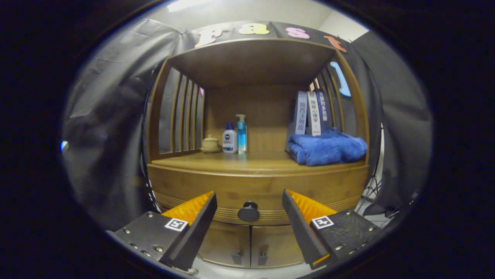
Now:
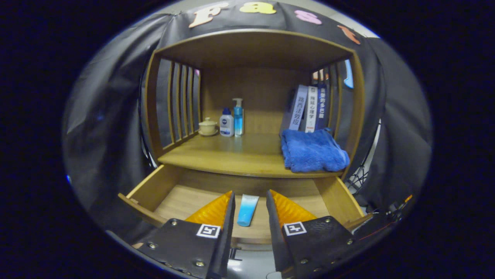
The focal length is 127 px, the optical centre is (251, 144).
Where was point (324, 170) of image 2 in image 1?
[343, 159]
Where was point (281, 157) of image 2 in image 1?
[291, 159]
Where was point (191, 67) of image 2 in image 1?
[196, 84]
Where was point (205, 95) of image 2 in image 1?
[208, 116]
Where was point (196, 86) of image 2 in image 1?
[200, 105]
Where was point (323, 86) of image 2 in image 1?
[320, 90]
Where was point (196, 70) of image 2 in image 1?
[201, 89]
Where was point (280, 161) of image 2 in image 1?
[292, 162]
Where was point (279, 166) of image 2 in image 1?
[292, 164]
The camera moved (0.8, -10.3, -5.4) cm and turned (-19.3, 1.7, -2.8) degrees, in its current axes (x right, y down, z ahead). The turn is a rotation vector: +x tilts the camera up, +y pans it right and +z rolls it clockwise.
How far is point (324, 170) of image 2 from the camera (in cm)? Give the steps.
In image 1: (343, 159)
Lens distortion: too large to triangulate
Estimated depth ≈ 28.7 cm
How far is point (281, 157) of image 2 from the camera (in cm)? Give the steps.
In image 1: (291, 159)
Lens distortion: small
With the camera's turn undone = (291, 159) rotated by (19.3, -1.7, 2.8) degrees = (288, 118)
Shift in y = 118 − 157 = -39 px
Pixels from centre = 118 − 144 = -26 px
Depth = (focal length × move down − pixels from centre × move ahead) / shift = (127 × (-10.3) − (-26) × (-5.4)) / (-39) = (-1308.1 − 140.4) / (-39) = -1448.5 / (-39) = 37.1 cm
